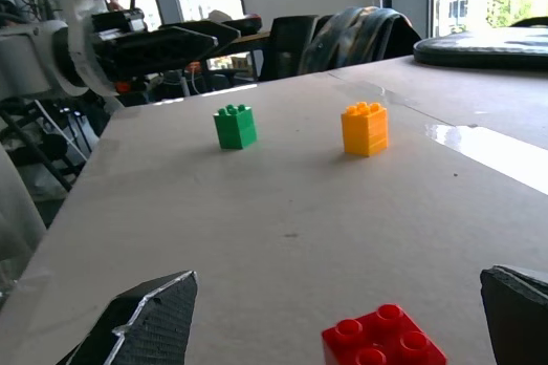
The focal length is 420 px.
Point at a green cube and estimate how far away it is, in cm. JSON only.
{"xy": [235, 126], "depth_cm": 42.4}
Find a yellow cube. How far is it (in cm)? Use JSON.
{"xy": [364, 121], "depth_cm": 35.7}
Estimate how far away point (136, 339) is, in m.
0.071
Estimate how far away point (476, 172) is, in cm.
31.5
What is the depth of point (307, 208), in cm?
30.0
